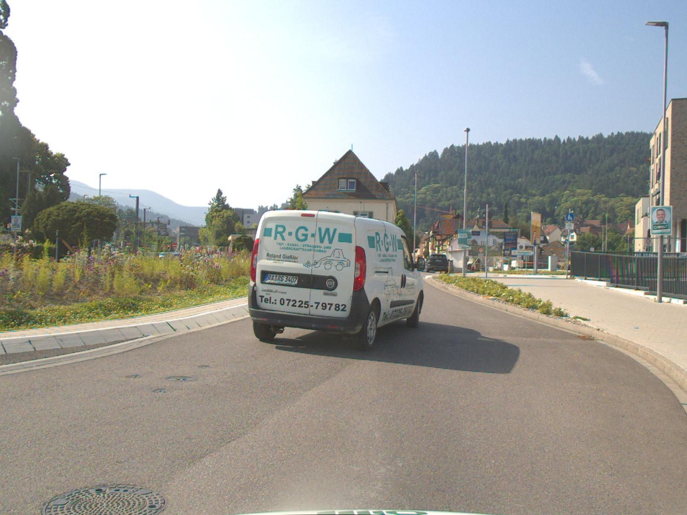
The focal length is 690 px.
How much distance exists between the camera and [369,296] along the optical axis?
9.39m

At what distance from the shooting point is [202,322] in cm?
1143

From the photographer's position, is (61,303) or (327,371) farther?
(61,303)

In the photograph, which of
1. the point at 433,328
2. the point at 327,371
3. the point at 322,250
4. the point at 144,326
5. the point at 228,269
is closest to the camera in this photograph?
the point at 327,371

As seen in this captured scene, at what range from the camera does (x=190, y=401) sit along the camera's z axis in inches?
259

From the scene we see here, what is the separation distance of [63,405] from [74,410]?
0.15m

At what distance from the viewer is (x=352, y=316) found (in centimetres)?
899

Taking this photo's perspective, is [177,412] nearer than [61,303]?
Yes

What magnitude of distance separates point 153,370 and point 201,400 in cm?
163

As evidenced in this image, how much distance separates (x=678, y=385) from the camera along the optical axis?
8186mm

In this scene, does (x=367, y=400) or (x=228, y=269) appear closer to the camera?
(x=367, y=400)

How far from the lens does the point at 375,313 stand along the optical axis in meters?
9.85

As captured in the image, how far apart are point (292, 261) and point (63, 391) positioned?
3.35 metres

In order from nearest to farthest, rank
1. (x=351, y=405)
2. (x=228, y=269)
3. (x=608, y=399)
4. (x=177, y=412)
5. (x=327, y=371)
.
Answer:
(x=177, y=412), (x=351, y=405), (x=608, y=399), (x=327, y=371), (x=228, y=269)

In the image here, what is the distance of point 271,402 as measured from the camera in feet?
21.7

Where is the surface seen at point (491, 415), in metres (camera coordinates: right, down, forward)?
(1.39, 1.41, 6.54)

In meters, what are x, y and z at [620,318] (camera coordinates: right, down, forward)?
(5.98, 1.25, 15.06)

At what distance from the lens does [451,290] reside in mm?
23525

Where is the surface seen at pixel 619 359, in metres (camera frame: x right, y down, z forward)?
(3.94, 1.39, 9.96)

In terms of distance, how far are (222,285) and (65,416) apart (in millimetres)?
14325

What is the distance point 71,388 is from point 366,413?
3.04 m

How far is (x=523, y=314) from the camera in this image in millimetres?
16080

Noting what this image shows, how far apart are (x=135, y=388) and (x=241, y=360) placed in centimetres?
186
